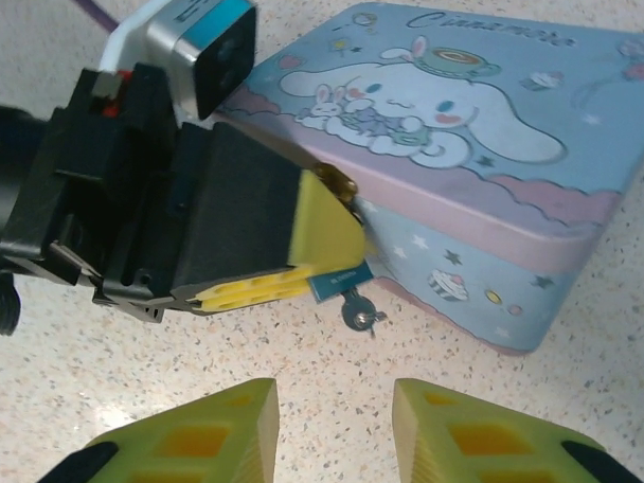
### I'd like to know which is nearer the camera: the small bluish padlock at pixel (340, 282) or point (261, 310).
small bluish padlock at pixel (340, 282)

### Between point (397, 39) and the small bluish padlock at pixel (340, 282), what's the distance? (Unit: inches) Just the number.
4.9

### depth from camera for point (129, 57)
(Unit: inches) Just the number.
5.9

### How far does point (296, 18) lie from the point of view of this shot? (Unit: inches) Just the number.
13.4

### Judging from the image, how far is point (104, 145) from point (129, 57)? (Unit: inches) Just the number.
2.3

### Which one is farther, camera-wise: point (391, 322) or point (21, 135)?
point (391, 322)

